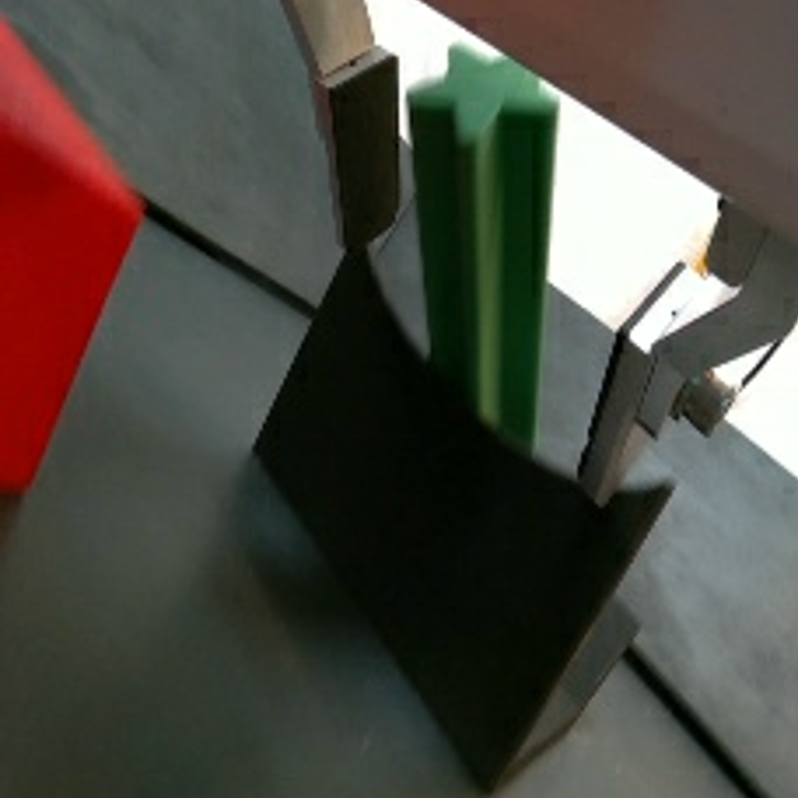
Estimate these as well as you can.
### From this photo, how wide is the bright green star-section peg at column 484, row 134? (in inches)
1.3 in

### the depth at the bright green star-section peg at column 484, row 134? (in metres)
0.115 m

